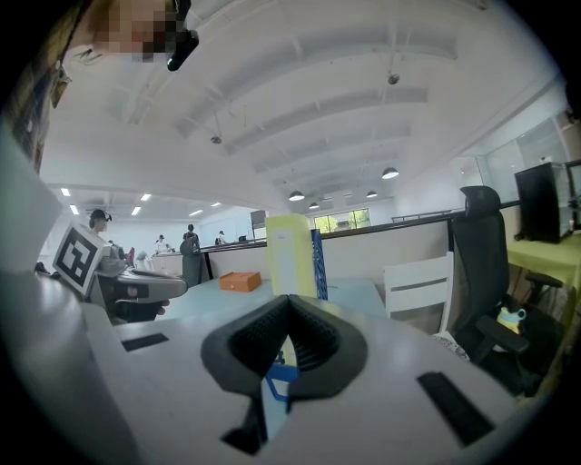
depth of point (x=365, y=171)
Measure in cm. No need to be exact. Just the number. 487
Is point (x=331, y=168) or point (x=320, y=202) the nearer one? point (x=331, y=168)
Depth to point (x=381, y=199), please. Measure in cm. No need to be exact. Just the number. 541
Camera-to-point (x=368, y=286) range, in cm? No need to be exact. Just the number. 58
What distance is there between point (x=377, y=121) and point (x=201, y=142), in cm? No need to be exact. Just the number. 444
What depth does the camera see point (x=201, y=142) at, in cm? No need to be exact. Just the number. 262
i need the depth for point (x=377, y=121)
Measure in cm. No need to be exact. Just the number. 262
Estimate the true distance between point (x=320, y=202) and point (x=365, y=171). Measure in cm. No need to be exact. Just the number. 246
